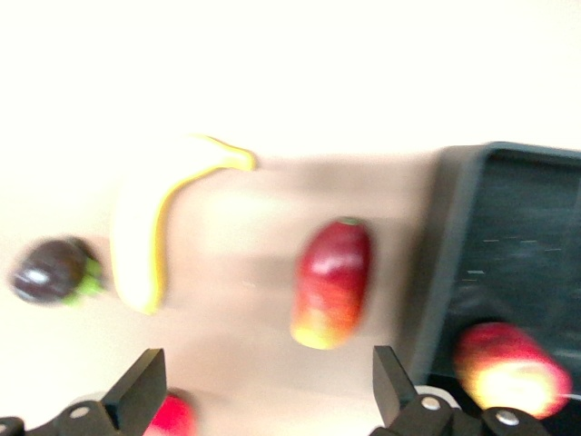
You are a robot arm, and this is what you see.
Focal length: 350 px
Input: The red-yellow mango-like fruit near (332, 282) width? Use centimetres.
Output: Approximately 5.8cm.
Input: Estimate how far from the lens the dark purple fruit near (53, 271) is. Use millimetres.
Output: Approximately 310mm.
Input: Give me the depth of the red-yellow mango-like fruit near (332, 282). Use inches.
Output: Approximately 10.8in.
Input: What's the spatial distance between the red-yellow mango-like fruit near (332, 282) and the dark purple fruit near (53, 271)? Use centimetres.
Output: Approximately 24.7cm.
